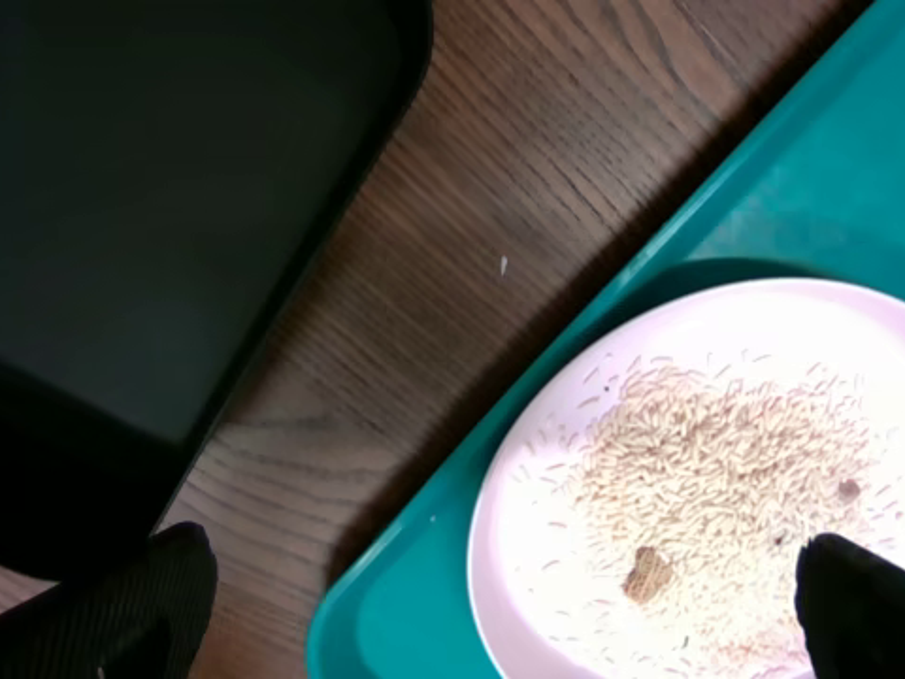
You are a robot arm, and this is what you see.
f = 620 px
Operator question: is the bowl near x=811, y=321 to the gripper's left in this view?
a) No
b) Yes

a

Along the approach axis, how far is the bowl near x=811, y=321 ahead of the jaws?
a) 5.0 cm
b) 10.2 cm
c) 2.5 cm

b

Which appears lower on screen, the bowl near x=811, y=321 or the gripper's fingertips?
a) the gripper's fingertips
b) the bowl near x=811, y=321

a

